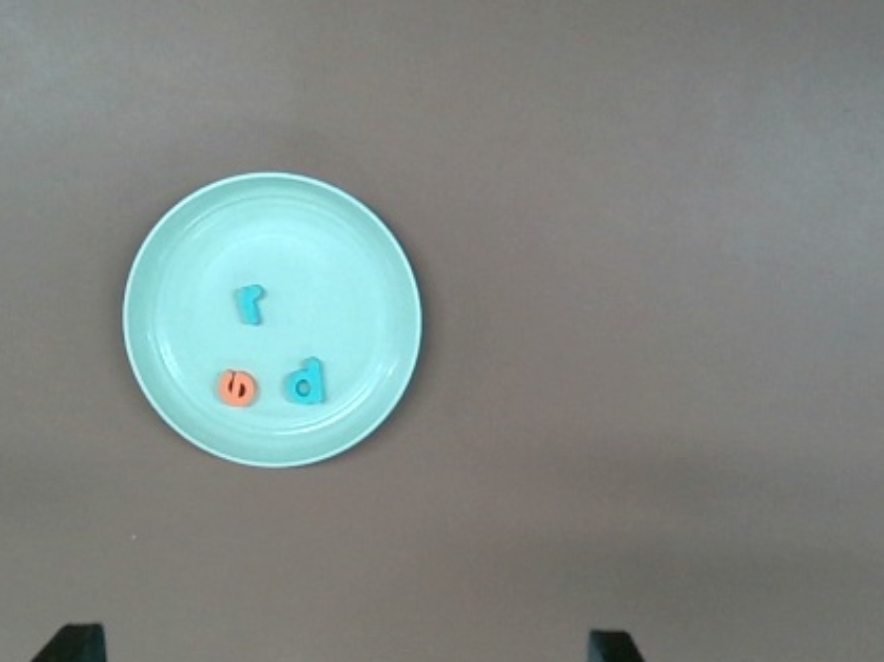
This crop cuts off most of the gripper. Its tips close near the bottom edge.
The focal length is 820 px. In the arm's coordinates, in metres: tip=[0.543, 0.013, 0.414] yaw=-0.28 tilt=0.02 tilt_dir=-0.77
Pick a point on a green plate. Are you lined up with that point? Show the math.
Green plate: at (332, 256)
Going straight down, the gripper lands at: (375, 363)
Error right in the picture ≈ -0.028 m
Error up in the picture ≈ 0.075 m
Picture right, in the arm's axes = (cos(yaw), sin(yaw)) = (cos(-0.28), sin(-0.28)) = (0.961, -0.276)
Picture up, in the arm's axes = (-sin(yaw), cos(yaw)) = (0.276, 0.961)
Move = error right × picture right + error up × picture up = -0.028 × (0.961, -0.276) + 0.075 × (0.276, 0.961) = (-0.006, 0.080) m
New position = tip + move = (0.543, 0.013) + (-0.006, 0.080) = (0.537, 0.093) m
Distance to move = √((-0.006)² + 0.080²) = 0.080 m
Lined up (within 0.02 m)? 0.080 ≥ 0.02, so no
